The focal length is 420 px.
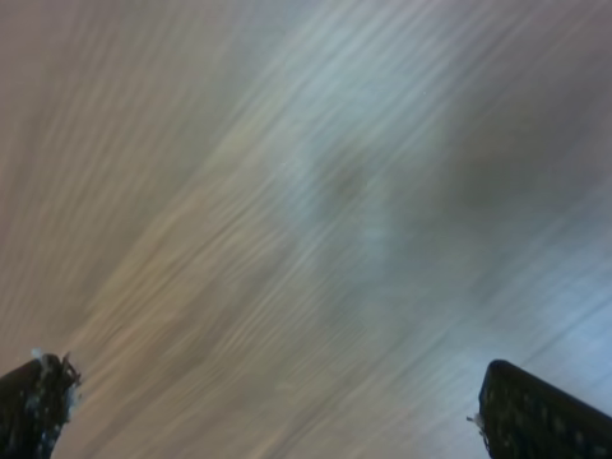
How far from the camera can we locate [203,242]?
268 mm

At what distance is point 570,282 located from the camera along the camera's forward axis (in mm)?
221

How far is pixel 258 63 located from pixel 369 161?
0.272 feet

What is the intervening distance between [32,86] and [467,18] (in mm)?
273

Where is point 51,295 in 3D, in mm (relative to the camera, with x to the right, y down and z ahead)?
(-202, 52, 315)

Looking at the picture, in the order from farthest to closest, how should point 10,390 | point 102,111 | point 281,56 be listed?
point 102,111
point 281,56
point 10,390

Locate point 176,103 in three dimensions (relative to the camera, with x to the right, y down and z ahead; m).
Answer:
(-0.079, -0.077, 0.248)

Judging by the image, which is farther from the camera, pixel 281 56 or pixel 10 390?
pixel 281 56

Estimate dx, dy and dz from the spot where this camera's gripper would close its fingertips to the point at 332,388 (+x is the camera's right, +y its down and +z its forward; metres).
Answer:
(0.023, 0.070, 0.179)

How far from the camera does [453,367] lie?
24.9cm

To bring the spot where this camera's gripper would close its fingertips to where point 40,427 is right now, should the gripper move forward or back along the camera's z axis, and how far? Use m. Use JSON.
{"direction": "back", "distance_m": 0.018}

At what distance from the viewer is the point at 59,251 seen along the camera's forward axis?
11.87 inches

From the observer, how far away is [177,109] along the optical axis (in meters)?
0.248

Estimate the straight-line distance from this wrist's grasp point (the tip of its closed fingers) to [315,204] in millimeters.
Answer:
157

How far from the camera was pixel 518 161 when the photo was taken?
0.212m

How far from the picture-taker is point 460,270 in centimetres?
23.3

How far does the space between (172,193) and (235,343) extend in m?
0.111

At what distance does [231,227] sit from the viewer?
0.855 feet

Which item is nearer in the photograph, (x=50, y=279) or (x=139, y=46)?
(x=139, y=46)

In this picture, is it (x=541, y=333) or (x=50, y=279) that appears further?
(x=50, y=279)

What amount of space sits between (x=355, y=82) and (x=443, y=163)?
6.3 centimetres

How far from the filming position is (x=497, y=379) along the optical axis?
0.090 m

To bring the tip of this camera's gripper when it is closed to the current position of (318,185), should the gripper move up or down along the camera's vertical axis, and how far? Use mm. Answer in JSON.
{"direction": "up", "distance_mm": 60}

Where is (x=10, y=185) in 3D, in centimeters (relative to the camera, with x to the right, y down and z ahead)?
(-22.2, -3.3, 29.7)

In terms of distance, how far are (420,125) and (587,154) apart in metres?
0.079

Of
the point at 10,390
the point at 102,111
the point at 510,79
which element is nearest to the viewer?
the point at 10,390

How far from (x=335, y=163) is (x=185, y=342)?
16.9 centimetres
